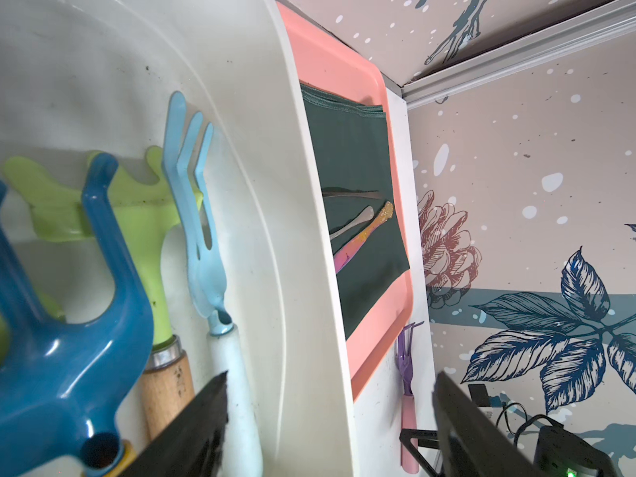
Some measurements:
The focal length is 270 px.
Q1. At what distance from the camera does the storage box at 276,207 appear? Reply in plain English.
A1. It's roughly 17.1 cm from the lens.

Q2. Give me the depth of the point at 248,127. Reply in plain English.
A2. The camera is 16.6 cm from the point at 248,127.

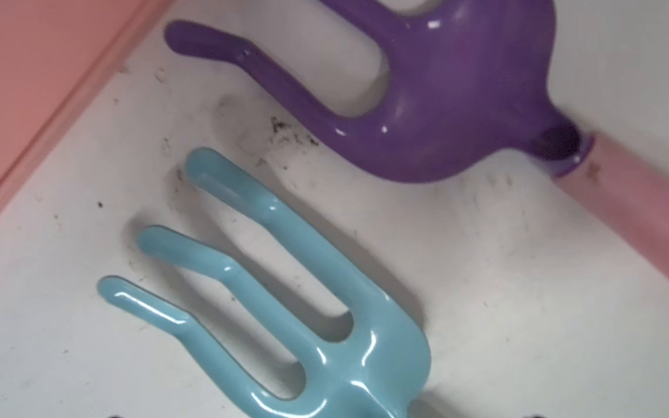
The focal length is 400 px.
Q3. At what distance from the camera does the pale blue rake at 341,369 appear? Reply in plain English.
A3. It's roughly 13.8 cm from the lens.

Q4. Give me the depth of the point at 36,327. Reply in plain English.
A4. The camera is 15.2 cm from the point at 36,327.

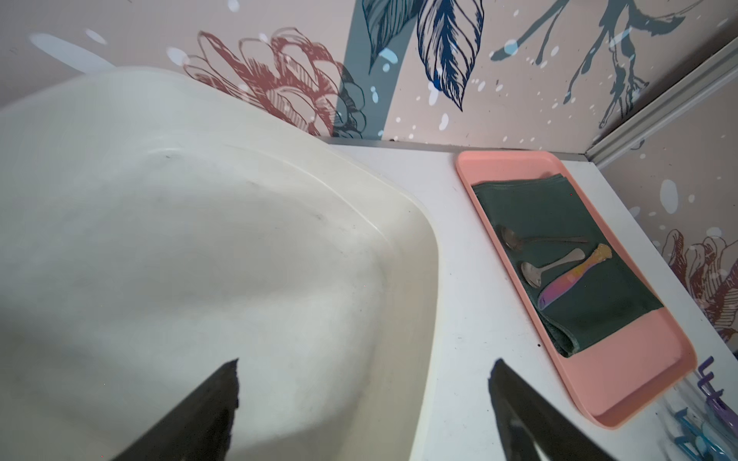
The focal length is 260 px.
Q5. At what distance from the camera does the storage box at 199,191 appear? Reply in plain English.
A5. It's roughly 28.5 cm from the lens.

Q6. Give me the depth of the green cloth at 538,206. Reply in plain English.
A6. The camera is 43.8 cm from the green cloth at 538,206.

